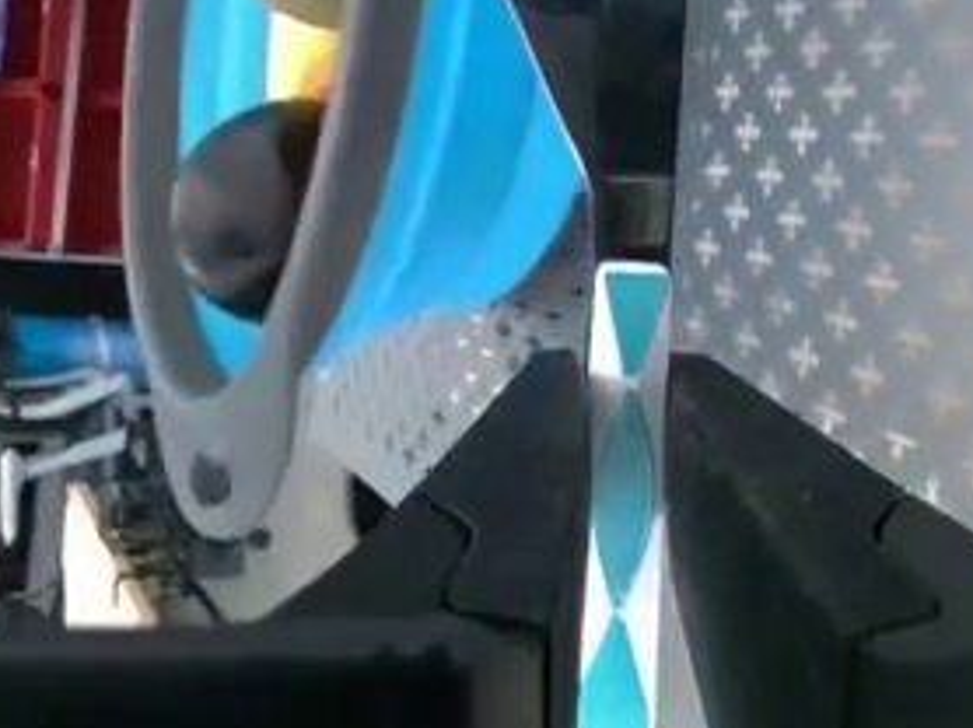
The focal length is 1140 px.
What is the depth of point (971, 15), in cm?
17.9
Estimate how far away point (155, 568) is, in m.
1.860
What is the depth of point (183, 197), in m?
0.280
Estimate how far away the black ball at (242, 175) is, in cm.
27.9
